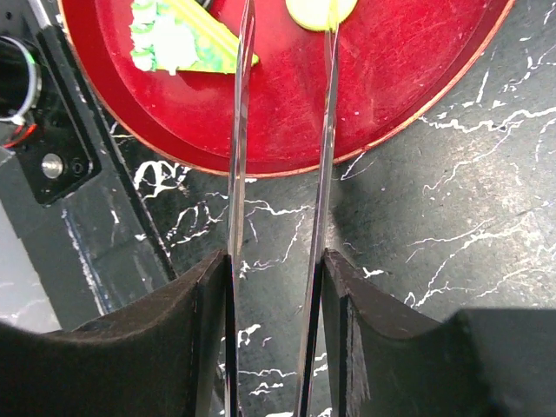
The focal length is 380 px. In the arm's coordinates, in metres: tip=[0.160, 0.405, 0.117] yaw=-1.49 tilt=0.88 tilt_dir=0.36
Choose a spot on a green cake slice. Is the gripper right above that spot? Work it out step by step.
Green cake slice: at (183, 41)
Where the gripper would land: (329, 233)
Offset right in the picture ≈ -0.075 m
Offset up in the picture ≈ 0.114 m
Picture right, in the arm's axes = (cos(yaw), sin(yaw)) = (cos(-1.49), sin(-1.49)) = (0.081, -0.997)
Picture up, in the arm's axes = (-sin(yaw), cos(yaw)) = (0.997, 0.081)
Move = offset right · picture right + offset up · picture up = -0.075 · (0.081, -0.997) + 0.114 · (0.997, 0.081) = (0.108, 0.084) m
New position = tip + move = (0.160, 0.405) + (0.108, 0.084) = (0.268, 0.489) m
Distance to move = √(0.108² + 0.084²) = 0.137 m
Lined up (within 0.02 m)? 0.137 ≥ 0.02, so no
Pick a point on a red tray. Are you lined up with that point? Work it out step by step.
Red tray: at (413, 41)
Where the gripper would land: (329, 233)
Offset right in the picture ≈ 0.052 m
Offset up in the picture ≈ 0.113 m
Picture right, in the arm's axes = (cos(yaw), sin(yaw)) = (cos(-1.49), sin(-1.49)) = (0.081, -0.997)
Picture up, in the arm's axes = (-sin(yaw), cos(yaw)) = (0.997, 0.081)
Move = offset right · picture right + offset up · picture up = 0.052 · (0.081, -0.997) + 0.113 · (0.997, 0.081) = (0.117, -0.043) m
New position = tip + move = (0.160, 0.405) + (0.117, -0.043) = (0.277, 0.362) m
Distance to move = √(0.117² + (-0.043)²) = 0.125 m
Lined up (within 0.02 m)? 0.125 ≥ 0.02, so no
